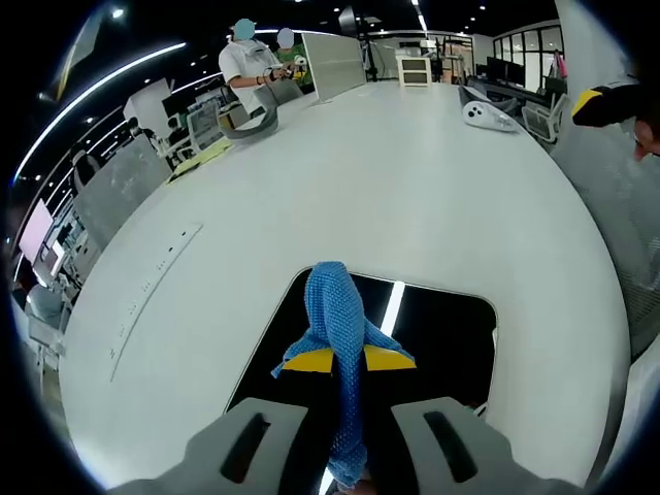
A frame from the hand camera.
### camera to the white counter at pixel (413, 174) distance pls
Around 25.8cm.

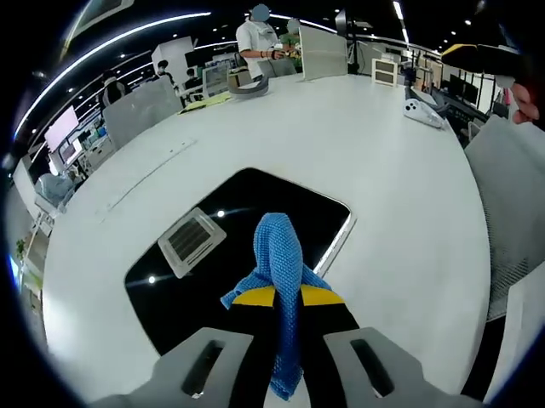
### camera to the ceiling vent at pixel (193, 241) distance pls
Around 17.0cm.

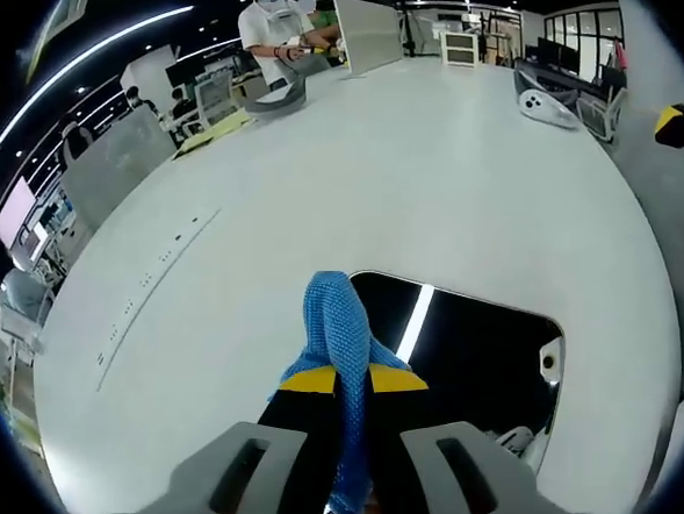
### camera to the surface at (216, 443) distance pls
Around 4.6cm.

